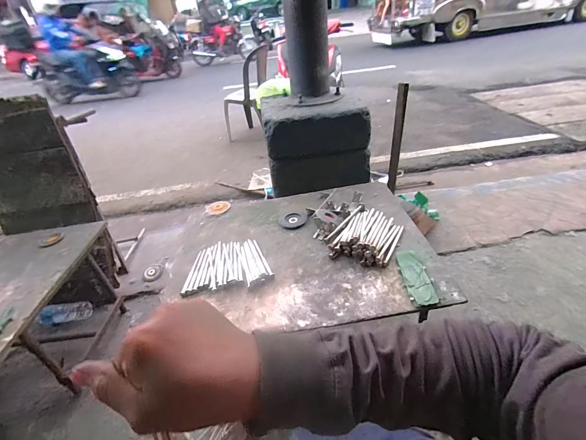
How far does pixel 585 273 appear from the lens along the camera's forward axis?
1.255 meters

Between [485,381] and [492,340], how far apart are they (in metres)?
0.035

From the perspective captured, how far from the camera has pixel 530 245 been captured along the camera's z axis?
56.08 inches

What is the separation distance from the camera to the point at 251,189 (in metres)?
2.290

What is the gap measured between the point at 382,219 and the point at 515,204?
117.0cm

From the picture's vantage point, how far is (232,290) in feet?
2.691

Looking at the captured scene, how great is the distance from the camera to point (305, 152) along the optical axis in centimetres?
121.1

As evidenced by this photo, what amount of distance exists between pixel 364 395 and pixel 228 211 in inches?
38.54

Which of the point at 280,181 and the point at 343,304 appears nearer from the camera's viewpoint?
the point at 343,304

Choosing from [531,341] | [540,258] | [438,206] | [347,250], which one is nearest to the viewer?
[531,341]

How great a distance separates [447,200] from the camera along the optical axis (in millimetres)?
1730

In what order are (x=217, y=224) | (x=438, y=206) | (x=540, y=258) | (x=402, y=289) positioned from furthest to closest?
(x=438, y=206) > (x=540, y=258) > (x=217, y=224) > (x=402, y=289)

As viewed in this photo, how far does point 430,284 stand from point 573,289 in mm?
903

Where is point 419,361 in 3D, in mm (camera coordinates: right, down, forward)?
(98, 110, 242)

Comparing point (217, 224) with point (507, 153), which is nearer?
point (217, 224)

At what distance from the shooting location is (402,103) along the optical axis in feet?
3.539

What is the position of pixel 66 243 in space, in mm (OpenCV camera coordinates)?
(-841, 88, 1150)

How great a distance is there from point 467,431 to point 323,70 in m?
1.157

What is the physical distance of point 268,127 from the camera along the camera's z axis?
1133 millimetres

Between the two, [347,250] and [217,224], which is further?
[217,224]

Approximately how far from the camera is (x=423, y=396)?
242mm

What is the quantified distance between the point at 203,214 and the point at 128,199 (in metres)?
1.557

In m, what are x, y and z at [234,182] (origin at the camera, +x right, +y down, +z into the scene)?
(-0.460, -0.295, 2.416)
